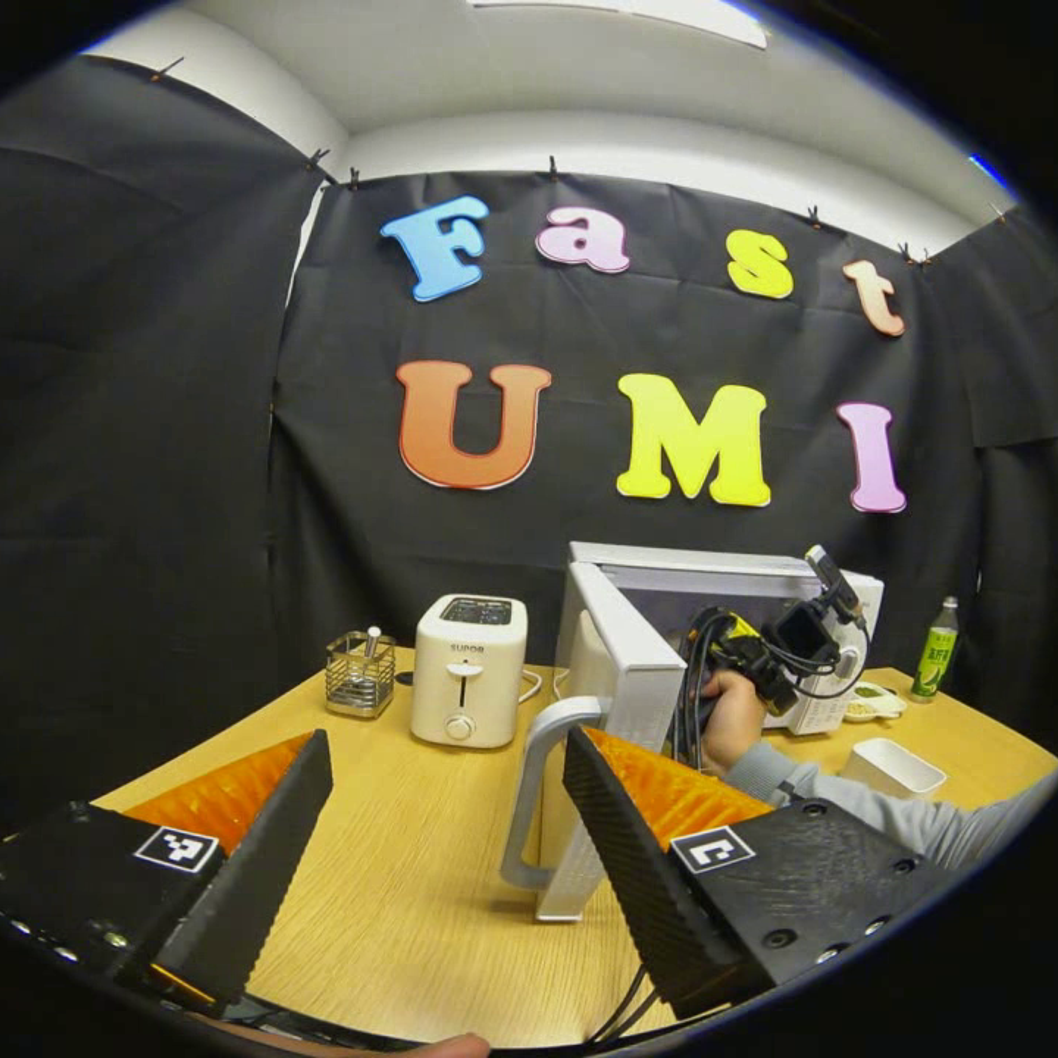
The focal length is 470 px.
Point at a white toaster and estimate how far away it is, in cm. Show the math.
Position in the image: (469, 637)
Edge pixels: (414, 665), (521, 675)
Size in the image = √((521 − 414)² + (675 − 665)²) = 107 px
Real size ≈ 11.3 cm
Depth = focal length × real size ÷ size in the image = 470 × 11.3 ÷ 107 = 49.6 cm
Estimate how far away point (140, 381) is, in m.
0.624
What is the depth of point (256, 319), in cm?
80.2
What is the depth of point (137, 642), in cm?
66.1
